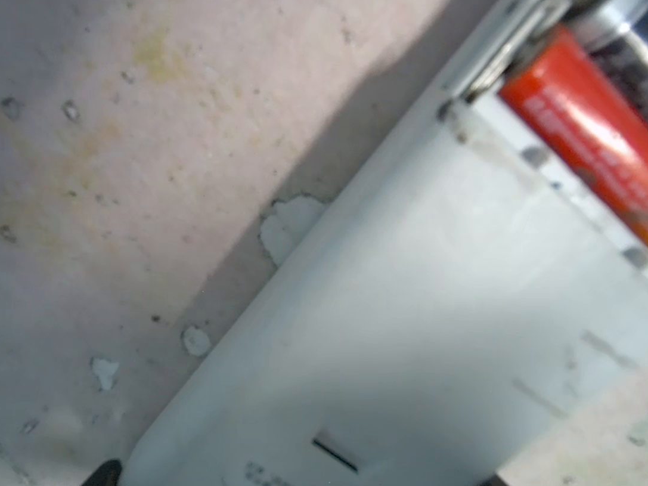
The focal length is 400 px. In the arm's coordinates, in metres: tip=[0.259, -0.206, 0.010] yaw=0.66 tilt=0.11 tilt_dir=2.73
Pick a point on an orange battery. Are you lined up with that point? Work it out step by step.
Orange battery: pixel (566, 98)
Spot straight below the gripper: (282, 475)
Offset right in the picture ≈ 0.037 m
Offset up in the picture ≈ 0.079 m
Picture right, in the arm's axes = (cos(yaw), sin(yaw)) = (cos(0.66), sin(0.66)) = (0.790, 0.613)
Picture up, in the arm's axes = (-sin(yaw), cos(yaw)) = (-0.613, 0.790)
Move = offset right * picture right + offset up * picture up = 0.037 * (0.790, 0.613) + 0.079 * (-0.613, 0.790) = (-0.019, 0.085) m
Goal = tip + move = (0.259, -0.206) + (-0.019, 0.085) = (0.240, -0.121) m
Distance to move = sqrt((-0.019)^2 + 0.085^2) = 0.087 m
Lined up (within 0.02 m)? 0.087 >= 0.02, so no
